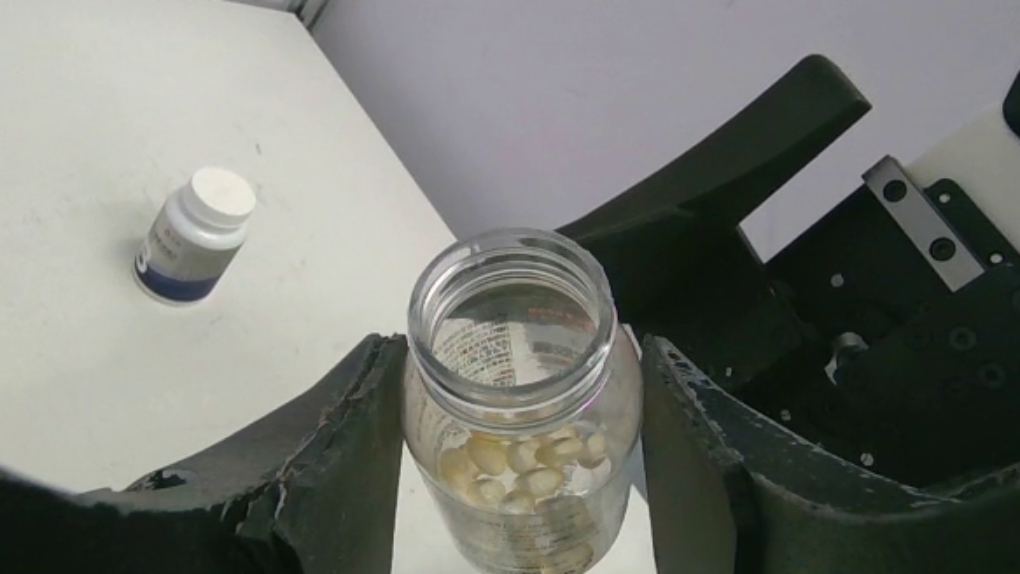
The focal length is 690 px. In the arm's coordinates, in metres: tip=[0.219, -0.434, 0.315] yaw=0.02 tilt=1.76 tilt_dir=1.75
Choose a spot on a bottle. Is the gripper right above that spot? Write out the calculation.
Bottle: at (513, 447)
Going straight down, the gripper lands: below the picture
Offset right in the picture ≈ -0.004 m
Offset up in the picture ≈ -0.028 m, after correcting for the viewing angle (in raw pixels, the point is above the landing spot)
Picture right, in the arm's axes = (cos(yaw), sin(yaw)) = (cos(0.02), sin(0.02)) = (1.000, 0.020)
Picture up, in the arm's axes = (-sin(yaw), cos(yaw)) = (-0.020, 1.000)
Move = offset right × picture right + offset up × picture up = -0.004 × (1.000, 0.020) + (-0.028) × (-0.020, 1.000) = (-0.003, -0.028) m
Target = tip + move = (0.219, -0.434) + (-0.003, -0.028) = (0.216, -0.462) m
Distance to move = √((-0.003)² + (-0.028)²) = 0.028 m
Lined up (within 0.02 m)? 0.028 ≥ 0.02, so no
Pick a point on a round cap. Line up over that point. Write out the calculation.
Round cap: at (217, 196)
Going straight down, the gripper lands: below the picture
Offset right in the picture ≈ -0.080 m
Offset up in the picture ≈ 0.239 m
Picture right, in the arm's axes = (cos(yaw), sin(yaw)) = (cos(0.02), sin(0.02)) = (1.000, 0.020)
Picture up, in the arm's axes = (-sin(yaw), cos(yaw)) = (-0.020, 1.000)
Move = offset right × picture right + offset up × picture up = -0.080 × (1.000, 0.020) + 0.239 × (-0.020, 1.000) = (-0.085, 0.237) m
Target = tip + move = (0.219, -0.434) + (-0.085, 0.237) = (0.134, -0.197) m
Distance to move = √((-0.085)² + 0.237²) = 0.252 m
Lined up already (within 0.02 m)? 0.252 ≥ 0.02, so no
